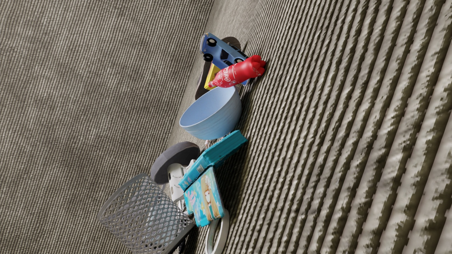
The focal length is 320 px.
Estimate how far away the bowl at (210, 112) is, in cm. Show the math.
Endpoints: (181, 115), (240, 115)
True size ~ 13.2 cm
Apparent size = 240 - 181 = 59 px
Distance from the camera = focal length * true size / apparent size = 320 * 13.2 / 59 = 71.6 cm
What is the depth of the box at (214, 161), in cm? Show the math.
Endpoints: (230, 133), (200, 227)
True size ~ 20.1 cm
Apparent size = sqrt((230 - 200)**2 + (227 - 133)**2) = 99 px
Distance from the camera = focal length * true size / apparent size = 320 * 20.1 / 99 = 65.0 cm
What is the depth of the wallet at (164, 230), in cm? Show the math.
Endpoints: (169, 201), (169, 253)
True size ~ 16.9 cm
Apparent size = 253 - 201 = 52 px
Distance from the camera = focal length * true size / apparent size = 320 * 16.9 / 52 = 104.0 cm
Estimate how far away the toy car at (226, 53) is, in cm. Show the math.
Endpoints: (201, 37), (244, 60)
True size ~ 11.1 cm
Apparent size = sqrt((244 - 201)**2 + (60 - 37)**2) = 49 px
Distance from the camera = focal length * true size / apparent size = 320 * 11.1 / 49 = 72.5 cm
